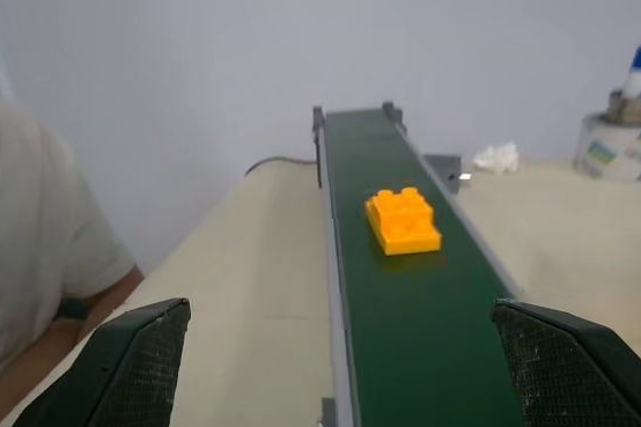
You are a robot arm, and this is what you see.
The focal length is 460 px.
(1) Can I get the width of the yellow-orange block at pixel (400, 216)?
Solution: 3.5 centimetres
(2) Work out how far the yellow-orange block at pixel (400, 216) is from the camera's viewpoint.
Solution: 27.3 centimetres
